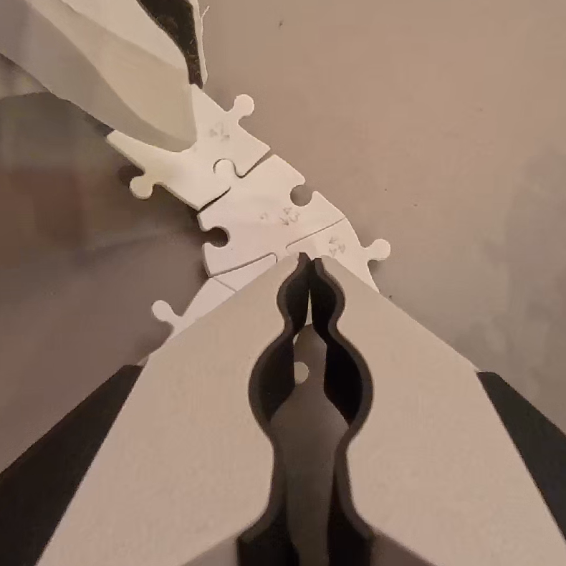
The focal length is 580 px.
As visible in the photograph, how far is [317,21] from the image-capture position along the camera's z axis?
181 millimetres

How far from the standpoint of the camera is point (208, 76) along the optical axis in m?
0.171

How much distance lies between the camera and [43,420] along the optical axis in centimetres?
13.8

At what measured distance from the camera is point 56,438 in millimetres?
82

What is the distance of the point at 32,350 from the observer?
0.143 m

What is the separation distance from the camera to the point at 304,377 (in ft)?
0.484

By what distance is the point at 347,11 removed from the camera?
18.3cm

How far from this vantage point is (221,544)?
0.066 metres

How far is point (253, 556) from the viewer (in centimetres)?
6.9
